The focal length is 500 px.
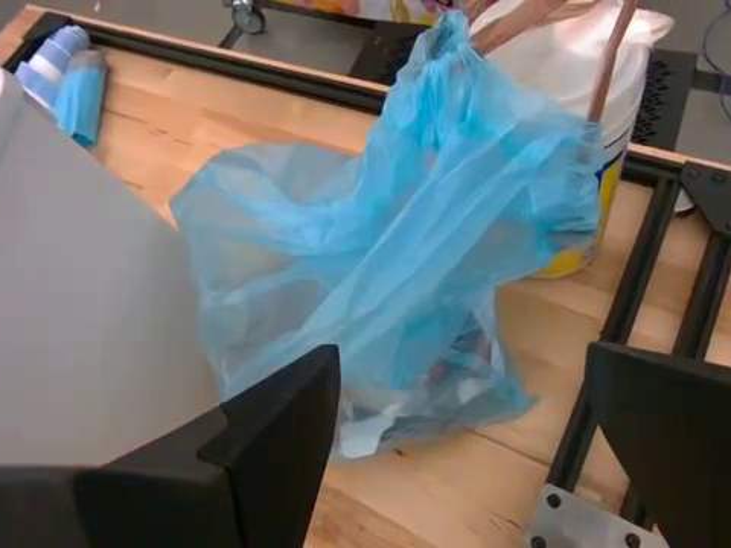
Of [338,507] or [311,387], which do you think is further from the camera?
[338,507]

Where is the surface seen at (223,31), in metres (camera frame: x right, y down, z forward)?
(-0.588, -1.015, 2.116)

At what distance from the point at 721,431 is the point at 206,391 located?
0.407 metres

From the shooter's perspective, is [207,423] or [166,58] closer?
[207,423]

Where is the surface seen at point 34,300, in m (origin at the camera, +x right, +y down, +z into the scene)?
(-0.175, 0.014, 0.279)

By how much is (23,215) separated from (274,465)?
263 millimetres

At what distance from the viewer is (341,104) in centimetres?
58.7

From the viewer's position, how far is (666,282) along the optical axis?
0.394 meters

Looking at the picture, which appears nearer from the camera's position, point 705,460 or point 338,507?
point 705,460

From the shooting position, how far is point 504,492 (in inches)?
14.73

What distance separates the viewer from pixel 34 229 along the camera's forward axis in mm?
280

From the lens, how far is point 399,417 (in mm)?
348

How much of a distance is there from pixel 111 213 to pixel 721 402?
350 mm

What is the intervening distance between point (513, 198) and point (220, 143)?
0.474 m

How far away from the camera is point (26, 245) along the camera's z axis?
0.275 meters

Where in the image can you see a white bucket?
[620,76]

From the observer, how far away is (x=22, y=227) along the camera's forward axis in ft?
0.894

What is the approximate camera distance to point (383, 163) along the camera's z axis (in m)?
0.263
